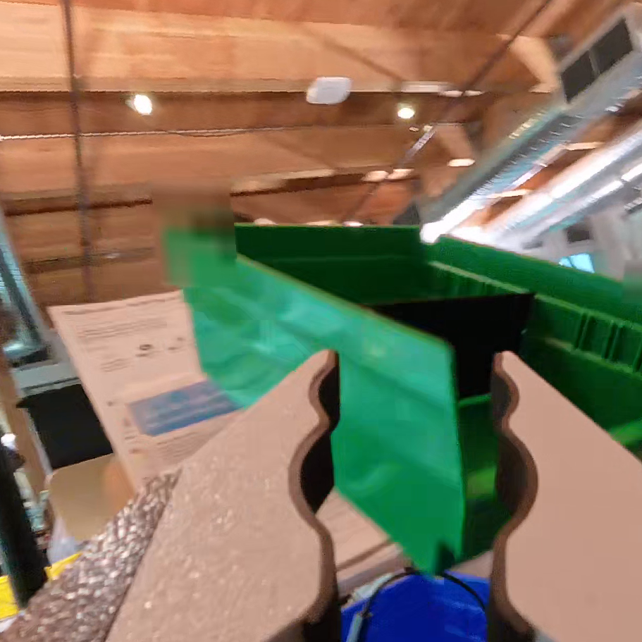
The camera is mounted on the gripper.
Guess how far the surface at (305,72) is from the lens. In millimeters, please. ~4016 millimeters
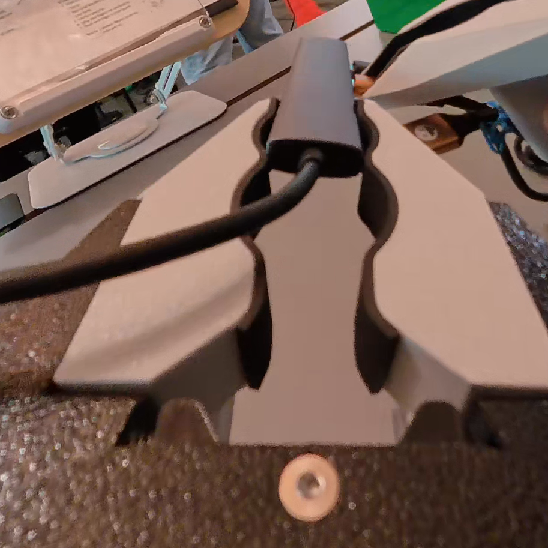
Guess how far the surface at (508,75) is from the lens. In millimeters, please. ~121 millimeters
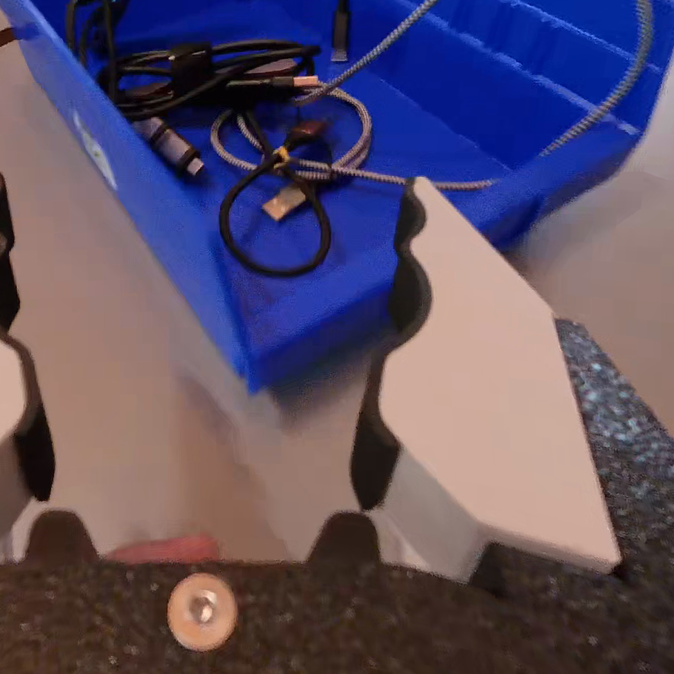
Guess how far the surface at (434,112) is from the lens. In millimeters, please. ~326 millimeters
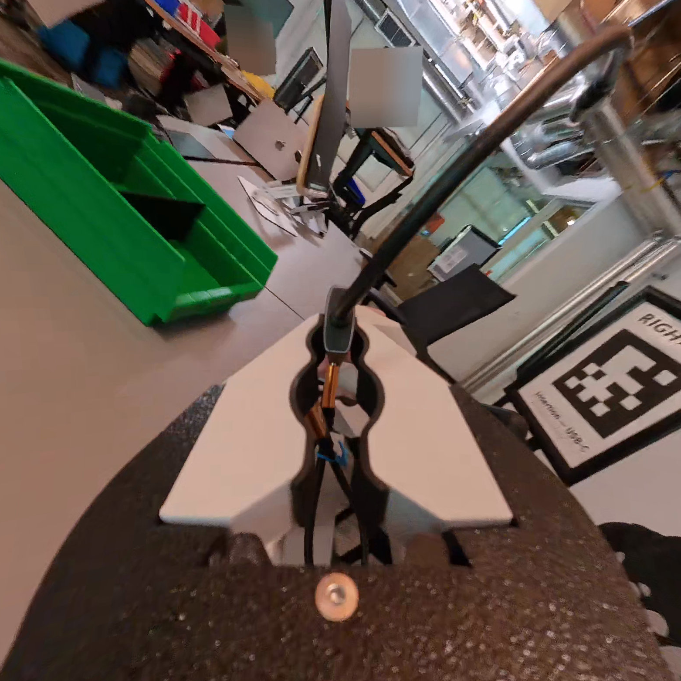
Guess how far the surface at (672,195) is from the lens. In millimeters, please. ~3021 millimeters
